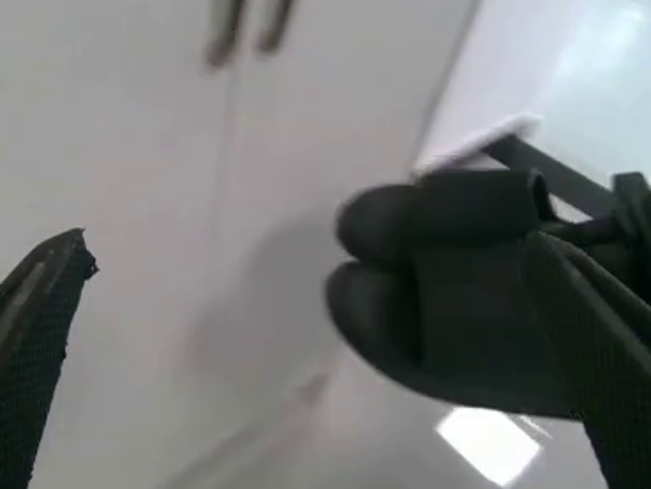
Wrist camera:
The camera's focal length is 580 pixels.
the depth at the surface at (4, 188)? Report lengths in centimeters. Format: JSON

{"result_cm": 22.0}

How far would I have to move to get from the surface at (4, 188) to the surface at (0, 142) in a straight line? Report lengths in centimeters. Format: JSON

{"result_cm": 1.9}

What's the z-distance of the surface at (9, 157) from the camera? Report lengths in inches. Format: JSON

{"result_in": 8.6}

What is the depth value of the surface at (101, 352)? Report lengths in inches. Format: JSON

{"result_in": 12.0}

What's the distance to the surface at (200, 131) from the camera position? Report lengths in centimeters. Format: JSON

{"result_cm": 29.9}

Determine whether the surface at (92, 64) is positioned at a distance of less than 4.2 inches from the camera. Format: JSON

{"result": false}

